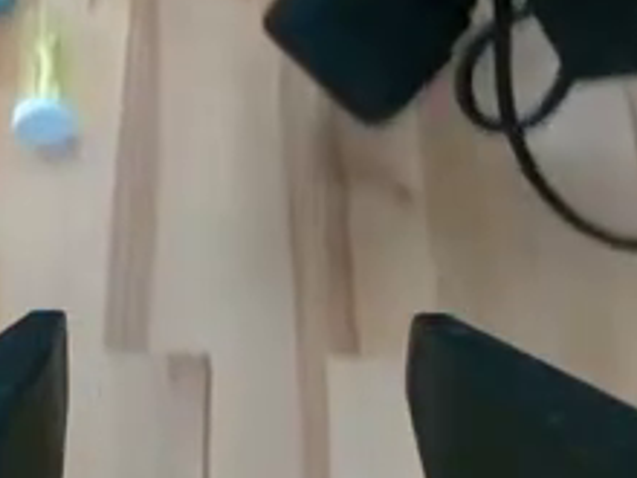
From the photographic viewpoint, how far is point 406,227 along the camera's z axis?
0.40 m

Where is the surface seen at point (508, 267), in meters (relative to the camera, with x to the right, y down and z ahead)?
(0.073, 0.011, 0.393)

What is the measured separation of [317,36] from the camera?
326 millimetres

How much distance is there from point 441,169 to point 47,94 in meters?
0.17

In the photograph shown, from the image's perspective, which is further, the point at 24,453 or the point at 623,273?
the point at 623,273

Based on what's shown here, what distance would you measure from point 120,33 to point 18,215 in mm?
105

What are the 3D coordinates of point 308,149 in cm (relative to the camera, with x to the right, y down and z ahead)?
(-0.5, -3.9, 41.0)

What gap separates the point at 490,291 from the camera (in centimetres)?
38.8

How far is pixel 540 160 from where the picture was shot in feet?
1.37

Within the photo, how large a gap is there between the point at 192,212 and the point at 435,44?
121mm

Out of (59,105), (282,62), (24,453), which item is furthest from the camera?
(282,62)

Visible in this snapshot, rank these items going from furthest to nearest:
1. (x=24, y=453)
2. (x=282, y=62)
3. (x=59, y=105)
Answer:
(x=282, y=62)
(x=59, y=105)
(x=24, y=453)

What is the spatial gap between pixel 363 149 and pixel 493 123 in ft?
0.18

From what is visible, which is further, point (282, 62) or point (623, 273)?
point (282, 62)

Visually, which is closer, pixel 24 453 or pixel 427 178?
pixel 24 453

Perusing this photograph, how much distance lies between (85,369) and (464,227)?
164 mm

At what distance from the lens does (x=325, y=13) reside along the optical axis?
32.6 cm

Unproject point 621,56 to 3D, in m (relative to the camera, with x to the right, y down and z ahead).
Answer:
(0.098, -0.061, 0.328)

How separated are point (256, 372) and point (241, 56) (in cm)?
15.1

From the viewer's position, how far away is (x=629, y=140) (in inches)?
16.77

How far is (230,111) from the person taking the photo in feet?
1.36

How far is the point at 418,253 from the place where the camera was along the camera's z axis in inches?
15.45

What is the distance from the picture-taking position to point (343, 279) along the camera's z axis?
1.259 ft
